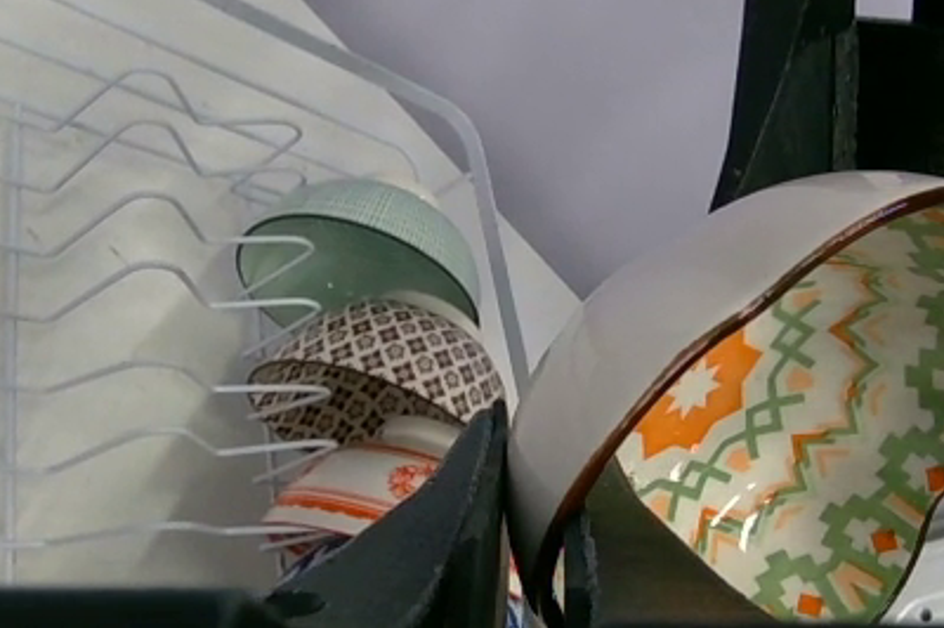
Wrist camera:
Query: how far is the dish rack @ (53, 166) off the gripper centerline, left or right? Use inches.
Result: Left: 9.3 inches.
Query: How far forward is the dish rack, measured from the fingertips along where the gripper points? Use inches.
Result: Approx. 9.3 inches.
